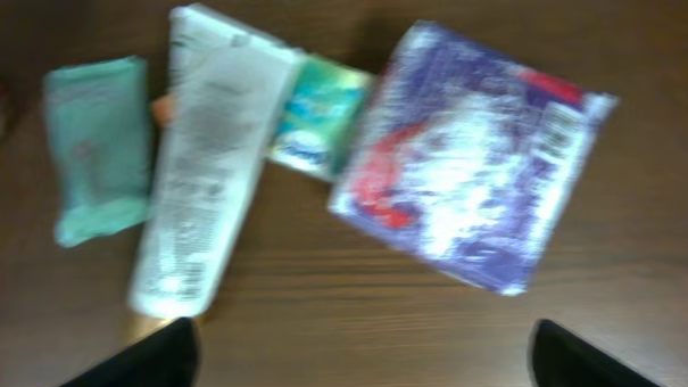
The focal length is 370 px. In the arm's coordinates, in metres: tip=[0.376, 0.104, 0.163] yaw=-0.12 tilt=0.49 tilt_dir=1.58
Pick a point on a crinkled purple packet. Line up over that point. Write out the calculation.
Crinkled purple packet: pixel (479, 129)
Where the gripper would land: (378, 265)
Gap right in the image ≈ 0.057 m
Gap up in the image ≈ 0.081 m
Image right, in the arm's axes = (cos(yaw), sin(yaw)) = (cos(-0.12), sin(-0.12)) = (0.993, -0.120)
Image up, in the arm's axes = (-sin(yaw), cos(yaw)) = (0.120, 0.993)
Move = gap right × image right + gap up × image up = 0.057 × (0.993, -0.120) + 0.081 × (0.120, 0.993) = (0.066, 0.074) m
Target = tip + move = (0.376, 0.104) + (0.066, 0.074) = (0.442, 0.178) m
Distance to move = √(0.066² + 0.074²) = 0.099 m
Lined up already (within 0.02 m)? 0.099 ≥ 0.02, so no
